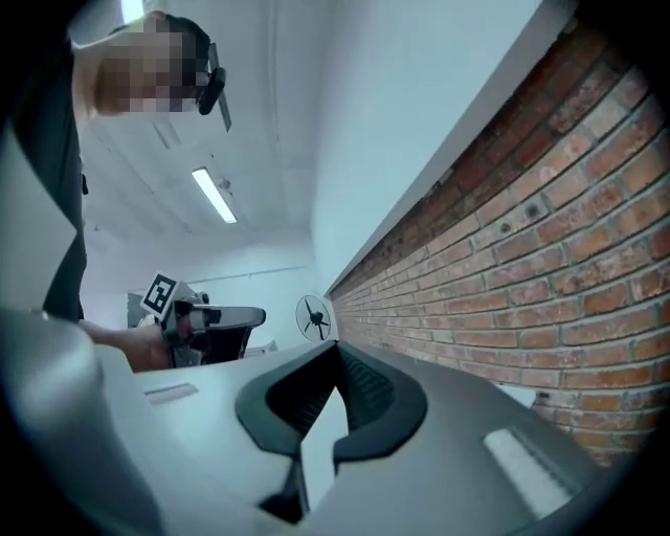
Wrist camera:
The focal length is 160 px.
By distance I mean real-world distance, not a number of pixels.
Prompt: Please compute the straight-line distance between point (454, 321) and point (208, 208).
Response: 3.88 meters or so.

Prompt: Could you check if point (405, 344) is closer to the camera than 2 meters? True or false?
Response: true

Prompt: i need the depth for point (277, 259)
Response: 3.23 meters, roughly.

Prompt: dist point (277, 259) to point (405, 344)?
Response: approx 3.01 meters

